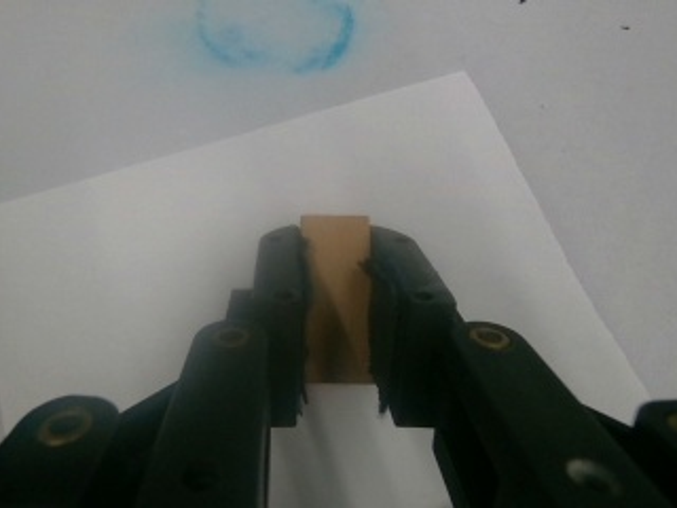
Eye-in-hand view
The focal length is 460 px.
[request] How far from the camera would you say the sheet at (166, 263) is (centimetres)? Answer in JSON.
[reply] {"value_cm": 11.5}
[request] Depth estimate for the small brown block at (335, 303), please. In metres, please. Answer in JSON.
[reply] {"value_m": 0.096}
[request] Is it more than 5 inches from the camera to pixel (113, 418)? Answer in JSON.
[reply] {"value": false}
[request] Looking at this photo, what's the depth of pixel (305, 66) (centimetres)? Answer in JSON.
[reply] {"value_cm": 13.7}
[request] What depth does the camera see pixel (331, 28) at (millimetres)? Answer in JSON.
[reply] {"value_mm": 142}
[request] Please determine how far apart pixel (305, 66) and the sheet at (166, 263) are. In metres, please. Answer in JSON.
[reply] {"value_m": 0.071}
